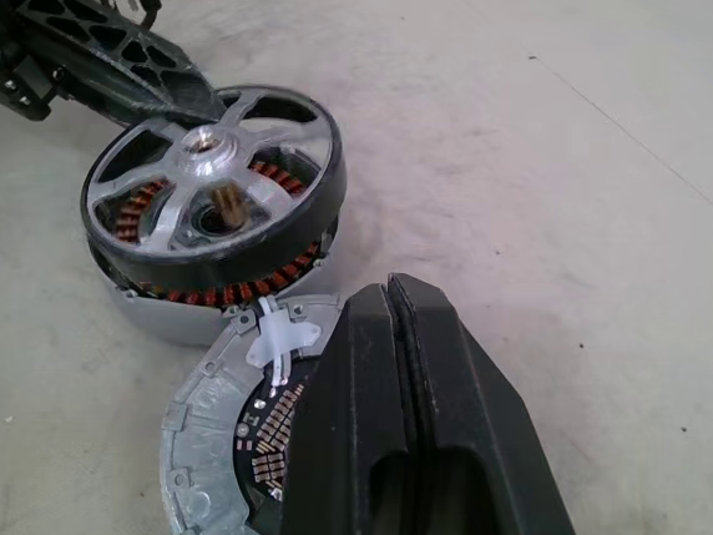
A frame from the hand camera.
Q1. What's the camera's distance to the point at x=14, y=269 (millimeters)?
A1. 175

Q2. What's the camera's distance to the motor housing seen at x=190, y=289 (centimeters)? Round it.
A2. 13

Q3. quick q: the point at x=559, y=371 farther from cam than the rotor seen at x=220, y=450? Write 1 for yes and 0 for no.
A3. 1

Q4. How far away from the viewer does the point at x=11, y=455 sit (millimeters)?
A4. 139

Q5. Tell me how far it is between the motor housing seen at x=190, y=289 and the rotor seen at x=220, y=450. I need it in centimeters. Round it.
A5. 4

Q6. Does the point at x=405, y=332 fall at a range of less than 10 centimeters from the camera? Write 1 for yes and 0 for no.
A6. 1

